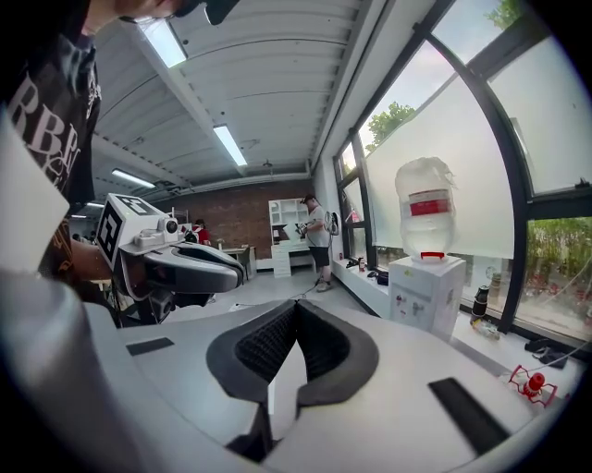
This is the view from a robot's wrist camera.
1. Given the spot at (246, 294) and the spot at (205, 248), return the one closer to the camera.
The spot at (205, 248).
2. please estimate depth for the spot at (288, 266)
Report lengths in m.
3.27m.
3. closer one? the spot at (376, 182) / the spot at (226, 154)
The spot at (376, 182).
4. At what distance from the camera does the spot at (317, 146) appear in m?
2.56m.
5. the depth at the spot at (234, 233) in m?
3.72m.
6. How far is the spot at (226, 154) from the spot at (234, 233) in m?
2.08m.
